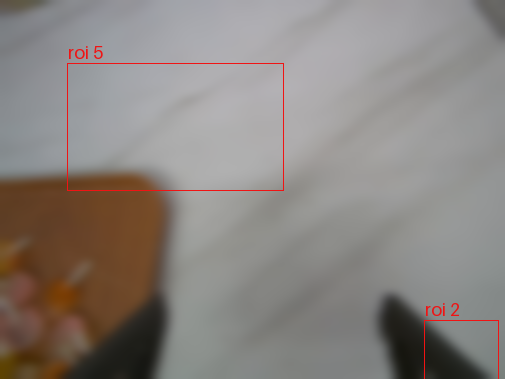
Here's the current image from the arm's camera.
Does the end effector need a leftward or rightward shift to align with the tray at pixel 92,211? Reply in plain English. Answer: My answer: left.
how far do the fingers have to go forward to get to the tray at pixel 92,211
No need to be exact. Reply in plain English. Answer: It's 9 cm.
